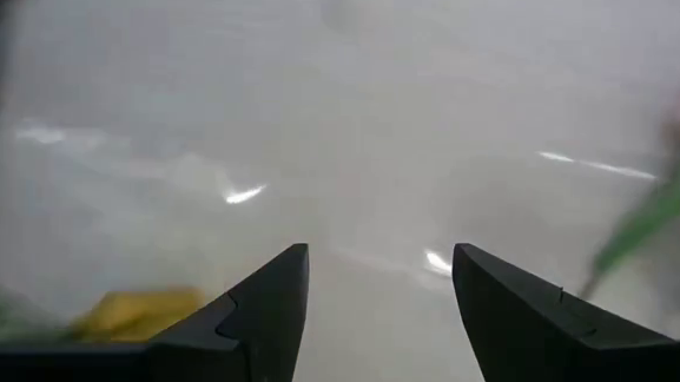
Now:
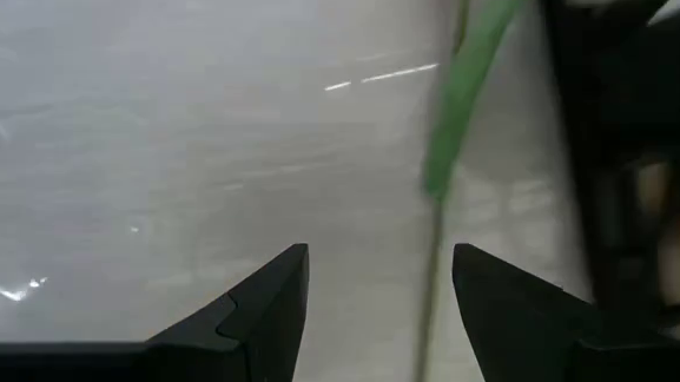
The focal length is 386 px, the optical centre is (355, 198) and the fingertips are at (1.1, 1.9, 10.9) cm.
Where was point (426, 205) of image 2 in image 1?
[590, 274]
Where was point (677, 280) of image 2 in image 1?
out of view
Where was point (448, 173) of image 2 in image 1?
[617, 262]
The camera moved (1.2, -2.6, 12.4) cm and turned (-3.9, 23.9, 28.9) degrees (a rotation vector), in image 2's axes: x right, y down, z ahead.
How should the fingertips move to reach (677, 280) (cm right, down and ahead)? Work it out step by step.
Match in image 1: out of view, so can't triangulate
Depth by eye ~ 18.1 cm
Right of the camera ~ 15.3 cm
Down from the camera ~ 3.9 cm
From the fingertips = (right, down, depth) - fingertips = (15.3, 3.9, 18.1) - (1.1, 1.9, 10.9) = (14.2, 2.0, 7.2) cm
Between the fingers? no
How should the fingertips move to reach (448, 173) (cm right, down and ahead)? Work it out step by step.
Match in image 1: (617, 262)
Lens distortion: small, but there's too little parallax to triangulate reliably
Depth by eye ~ 18.1 cm
Right of the camera = (x - centre x) * depth / focal length = (448 - 355) * 18.1 / 386 = 4.4 cm
Down from the camera = (y - centre y) * depth / focal length = (173 - 198) * 18.1 / 386 = -1.2 cm
From the fingertips = (right, down, depth) - fingertips = (4.4, -1.2, 18.1) - (1.1, 1.9, 10.9) = (3.3, -3.1, 7.2) cm
Between the fingers? no
